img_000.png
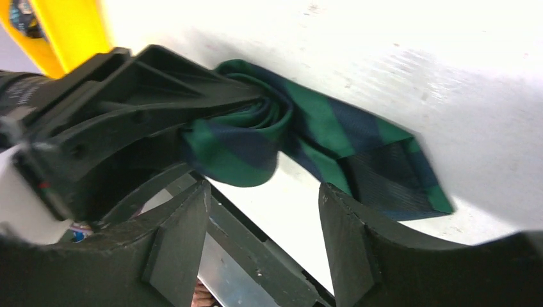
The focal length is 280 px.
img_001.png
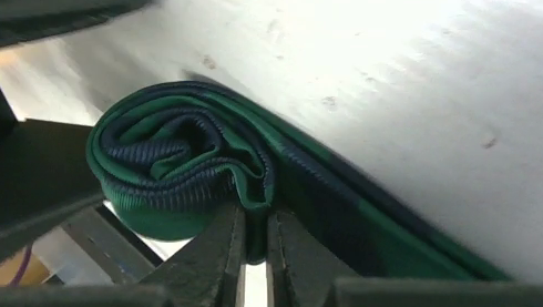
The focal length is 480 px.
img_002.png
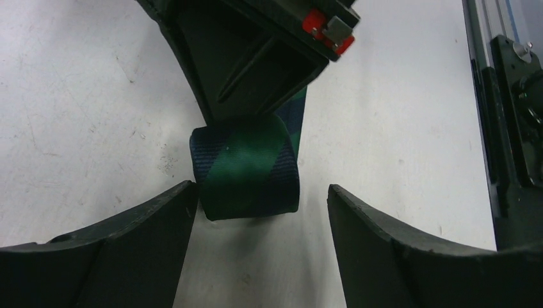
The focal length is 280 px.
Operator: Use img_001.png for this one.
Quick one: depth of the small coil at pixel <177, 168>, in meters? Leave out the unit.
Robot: 0.13
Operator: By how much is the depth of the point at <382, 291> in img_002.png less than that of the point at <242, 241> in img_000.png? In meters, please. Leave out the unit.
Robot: 0.32
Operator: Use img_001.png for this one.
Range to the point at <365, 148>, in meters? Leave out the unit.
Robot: 0.12
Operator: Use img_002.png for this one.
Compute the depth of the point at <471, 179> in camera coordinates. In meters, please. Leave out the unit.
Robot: 0.23
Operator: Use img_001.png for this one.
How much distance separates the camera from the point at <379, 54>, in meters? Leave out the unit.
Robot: 0.10
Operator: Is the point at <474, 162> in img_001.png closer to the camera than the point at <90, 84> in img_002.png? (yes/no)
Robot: yes
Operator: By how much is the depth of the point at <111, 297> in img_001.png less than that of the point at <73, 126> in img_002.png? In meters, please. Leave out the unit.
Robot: 0.11
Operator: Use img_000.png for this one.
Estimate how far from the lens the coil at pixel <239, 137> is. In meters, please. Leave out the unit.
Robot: 0.16
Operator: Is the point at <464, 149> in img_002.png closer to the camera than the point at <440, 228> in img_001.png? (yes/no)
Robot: no
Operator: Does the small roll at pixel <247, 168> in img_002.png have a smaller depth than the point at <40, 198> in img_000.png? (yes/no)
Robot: yes
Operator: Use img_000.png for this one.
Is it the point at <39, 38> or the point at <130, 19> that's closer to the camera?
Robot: point at <130, 19>
